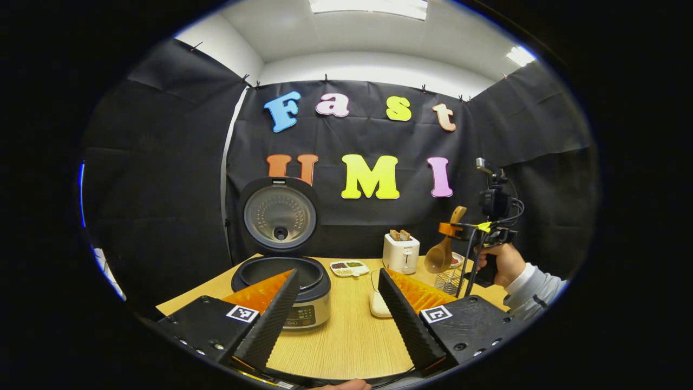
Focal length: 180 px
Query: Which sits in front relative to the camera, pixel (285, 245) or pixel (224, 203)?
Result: pixel (285, 245)
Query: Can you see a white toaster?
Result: yes
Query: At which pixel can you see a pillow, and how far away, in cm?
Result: I'd need a view that shows the pillow, and this one doesn't.
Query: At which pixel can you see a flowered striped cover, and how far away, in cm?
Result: I can't see the flowered striped cover here.
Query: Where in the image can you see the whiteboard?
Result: I don't see any whiteboard in this image.
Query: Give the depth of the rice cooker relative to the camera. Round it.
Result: about 24 cm
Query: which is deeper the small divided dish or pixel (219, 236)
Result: pixel (219, 236)
